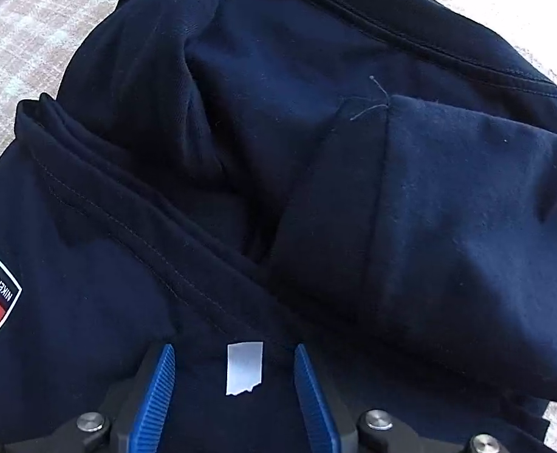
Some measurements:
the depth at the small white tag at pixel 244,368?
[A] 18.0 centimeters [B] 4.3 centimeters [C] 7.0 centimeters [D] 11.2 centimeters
[D] 11.2 centimeters
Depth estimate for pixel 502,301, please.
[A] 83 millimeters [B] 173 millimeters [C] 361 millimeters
[A] 83 millimeters
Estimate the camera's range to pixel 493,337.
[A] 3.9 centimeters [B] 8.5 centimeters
[B] 8.5 centimeters
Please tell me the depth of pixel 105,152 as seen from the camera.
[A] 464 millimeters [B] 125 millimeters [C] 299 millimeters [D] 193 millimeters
[B] 125 millimeters
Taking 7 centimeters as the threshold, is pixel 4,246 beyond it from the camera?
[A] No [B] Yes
[B] Yes
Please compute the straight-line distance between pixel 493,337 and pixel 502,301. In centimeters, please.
1.0 centimeters
